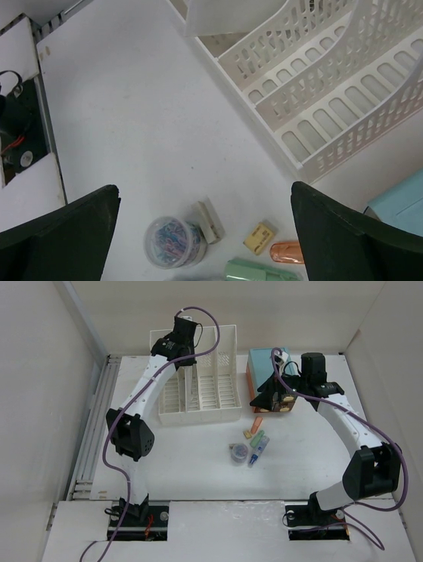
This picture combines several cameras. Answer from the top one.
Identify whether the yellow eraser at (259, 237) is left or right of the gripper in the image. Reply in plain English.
From the hand's current position, the yellow eraser at (259, 237) is to the right.
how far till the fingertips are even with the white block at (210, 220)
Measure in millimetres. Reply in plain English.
Along the gripper's pointing direction, the white block at (210, 220) lies ahead of the fingertips by 94 mm.
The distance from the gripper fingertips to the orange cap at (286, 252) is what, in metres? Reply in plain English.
The gap between the jaw tips and the orange cap at (286, 252) is about 0.219 m.
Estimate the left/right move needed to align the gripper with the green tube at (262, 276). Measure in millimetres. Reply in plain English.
The left/right gap between the gripper fingers and the green tube at (262, 276) measures 58 mm to the right.
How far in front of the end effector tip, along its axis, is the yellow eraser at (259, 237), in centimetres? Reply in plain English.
The fingertips would come level with the yellow eraser at (259, 237) after a forward move of 6.3 cm.
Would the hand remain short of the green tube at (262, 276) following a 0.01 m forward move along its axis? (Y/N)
Y.
